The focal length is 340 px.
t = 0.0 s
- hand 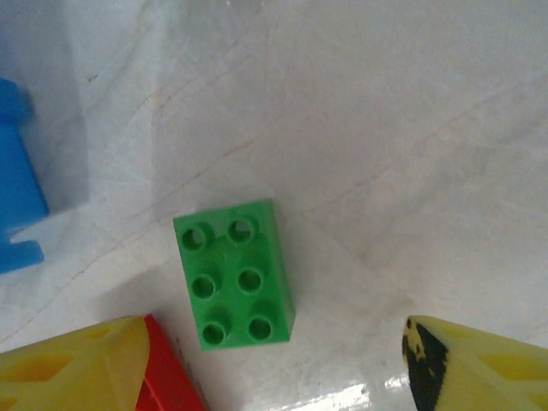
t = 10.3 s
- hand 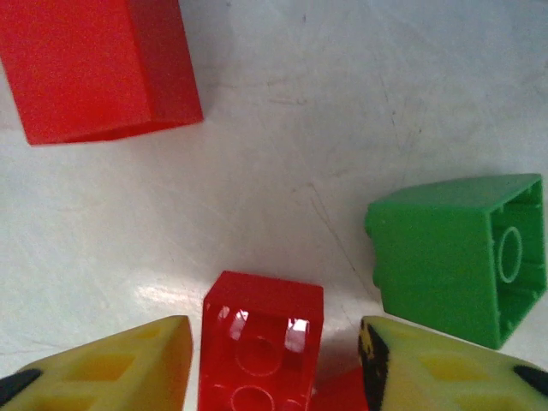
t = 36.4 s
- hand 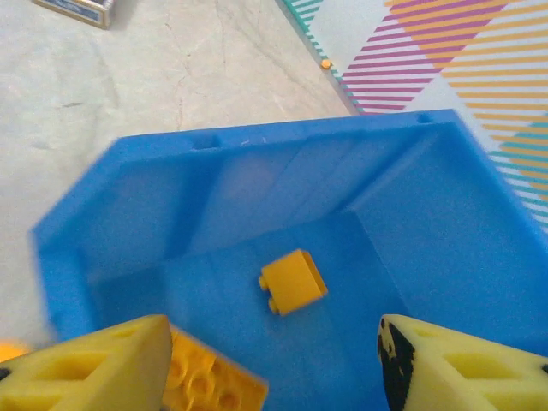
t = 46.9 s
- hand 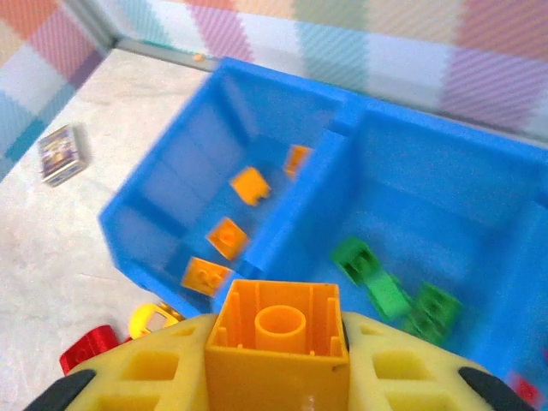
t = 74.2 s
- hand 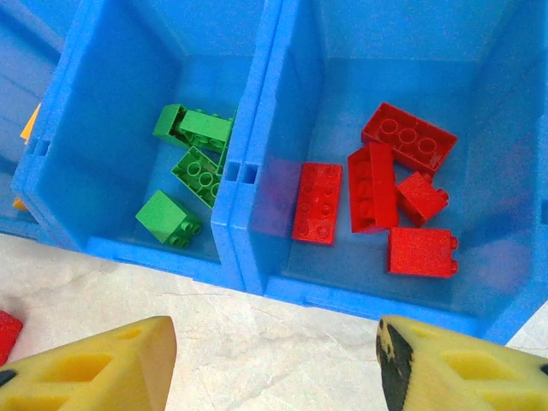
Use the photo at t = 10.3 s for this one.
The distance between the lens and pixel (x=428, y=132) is 91 mm.
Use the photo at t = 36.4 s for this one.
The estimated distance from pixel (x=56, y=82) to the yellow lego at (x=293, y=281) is 225 mm.
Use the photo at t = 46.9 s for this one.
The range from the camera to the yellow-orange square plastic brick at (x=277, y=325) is 89 mm.
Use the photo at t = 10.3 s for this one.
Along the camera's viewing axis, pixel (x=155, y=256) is 112 mm out.
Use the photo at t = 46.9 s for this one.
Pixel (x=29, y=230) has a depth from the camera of 473 mm.
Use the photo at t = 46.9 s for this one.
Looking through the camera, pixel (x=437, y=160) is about 276 mm away.
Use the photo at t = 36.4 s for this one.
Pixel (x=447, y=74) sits 311 mm from the camera.
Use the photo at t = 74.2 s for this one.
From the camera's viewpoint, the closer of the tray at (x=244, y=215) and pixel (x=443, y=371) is pixel (x=443, y=371).
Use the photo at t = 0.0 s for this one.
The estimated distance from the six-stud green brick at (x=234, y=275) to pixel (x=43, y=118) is 107 mm.
